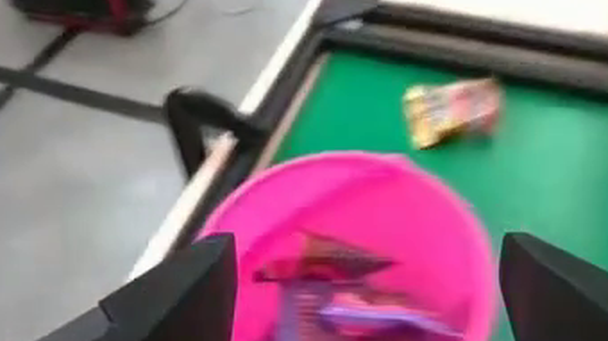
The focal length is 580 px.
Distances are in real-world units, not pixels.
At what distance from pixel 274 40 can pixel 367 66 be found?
4.948 feet

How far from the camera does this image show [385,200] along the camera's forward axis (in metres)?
0.334

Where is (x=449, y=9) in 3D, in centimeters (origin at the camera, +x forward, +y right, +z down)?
(57.3, 14.7, -16.1)

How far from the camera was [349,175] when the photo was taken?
33.3cm

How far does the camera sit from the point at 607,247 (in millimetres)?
398

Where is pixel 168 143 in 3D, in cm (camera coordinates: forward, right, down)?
(171.0, -39.3, -7.9)

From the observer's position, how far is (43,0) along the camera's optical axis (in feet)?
6.771

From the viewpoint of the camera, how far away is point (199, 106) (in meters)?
0.476

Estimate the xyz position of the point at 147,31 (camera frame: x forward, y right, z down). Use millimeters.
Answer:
(2092, -560, -502)

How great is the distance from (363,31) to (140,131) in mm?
1314

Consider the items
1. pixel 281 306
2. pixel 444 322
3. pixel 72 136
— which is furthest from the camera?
pixel 72 136

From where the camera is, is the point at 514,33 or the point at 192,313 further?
the point at 514,33

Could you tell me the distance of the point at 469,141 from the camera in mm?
472

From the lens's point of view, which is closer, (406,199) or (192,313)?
(192,313)

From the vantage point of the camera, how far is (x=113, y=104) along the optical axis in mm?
1837

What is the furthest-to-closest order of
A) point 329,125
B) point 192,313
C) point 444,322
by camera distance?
point 329,125 > point 444,322 > point 192,313

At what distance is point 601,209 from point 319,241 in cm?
22.1

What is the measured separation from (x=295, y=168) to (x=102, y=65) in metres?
1.821

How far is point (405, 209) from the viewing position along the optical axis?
32.8cm

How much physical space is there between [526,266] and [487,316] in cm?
17.2

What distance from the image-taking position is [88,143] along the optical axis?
1.737 m

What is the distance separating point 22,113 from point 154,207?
638 mm
